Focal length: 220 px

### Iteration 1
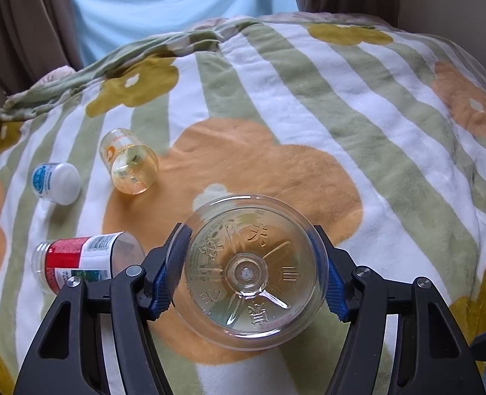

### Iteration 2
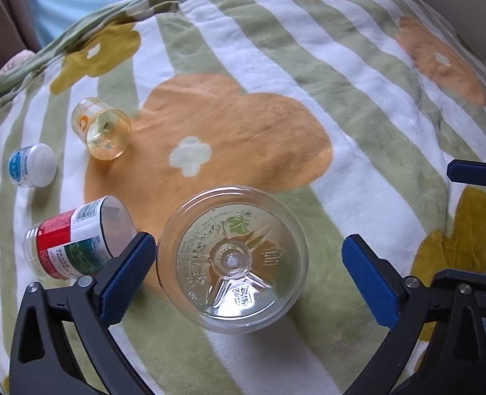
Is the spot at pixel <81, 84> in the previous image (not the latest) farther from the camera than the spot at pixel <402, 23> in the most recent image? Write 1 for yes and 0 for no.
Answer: 1
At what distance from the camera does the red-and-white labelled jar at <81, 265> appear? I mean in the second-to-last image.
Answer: 13.6 centimeters
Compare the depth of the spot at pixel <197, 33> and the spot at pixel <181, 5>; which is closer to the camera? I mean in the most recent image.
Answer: the spot at pixel <197, 33>
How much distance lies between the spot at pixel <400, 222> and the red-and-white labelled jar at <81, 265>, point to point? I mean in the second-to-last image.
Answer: 27.9 centimeters
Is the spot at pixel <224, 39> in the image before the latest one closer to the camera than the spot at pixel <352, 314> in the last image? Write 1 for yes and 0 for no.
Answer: 0
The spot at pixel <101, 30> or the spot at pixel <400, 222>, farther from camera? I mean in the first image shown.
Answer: the spot at pixel <101, 30>
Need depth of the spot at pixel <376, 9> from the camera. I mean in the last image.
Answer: 29.4 centimeters
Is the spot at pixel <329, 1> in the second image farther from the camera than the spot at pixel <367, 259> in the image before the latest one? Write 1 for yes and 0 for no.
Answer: 1
